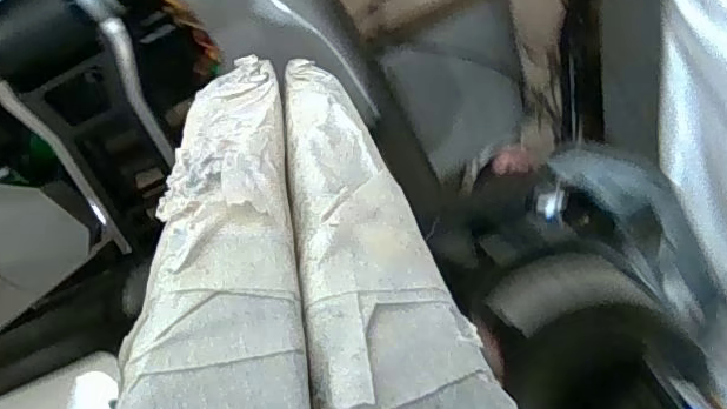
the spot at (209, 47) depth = 73.6cm
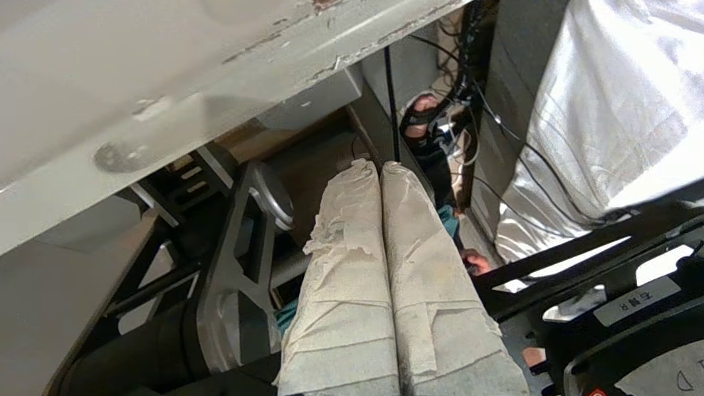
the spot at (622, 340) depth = 22.4cm
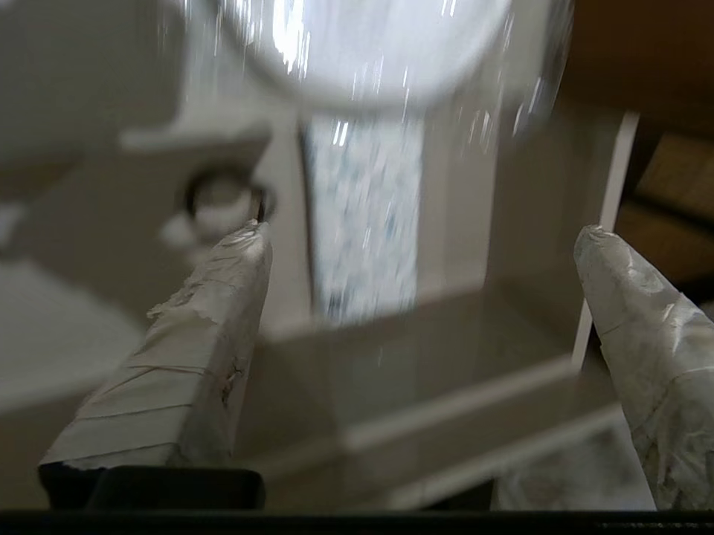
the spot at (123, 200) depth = 37.8cm
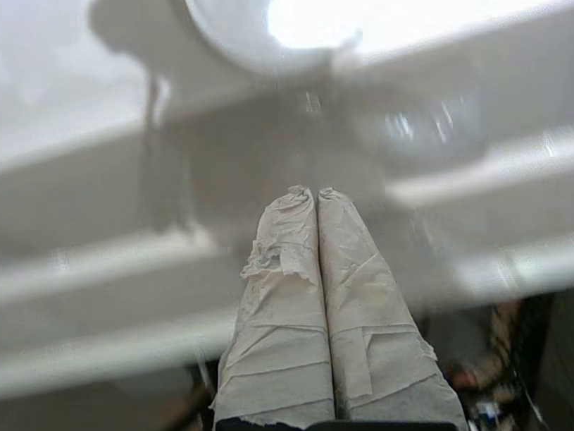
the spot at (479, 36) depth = 31.7cm
